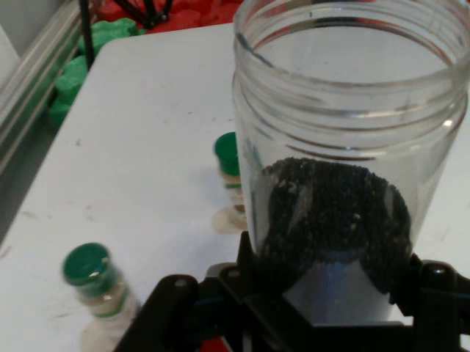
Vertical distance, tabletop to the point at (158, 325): 25 centimeters
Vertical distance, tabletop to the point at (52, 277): 0 centimeters
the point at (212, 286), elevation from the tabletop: 23 centimeters
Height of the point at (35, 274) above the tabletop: 0 centimeters
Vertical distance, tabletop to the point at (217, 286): 23 centimeters
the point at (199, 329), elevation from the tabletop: 23 centimeters
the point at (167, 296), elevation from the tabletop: 24 centimeters
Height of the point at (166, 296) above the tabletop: 24 centimeters
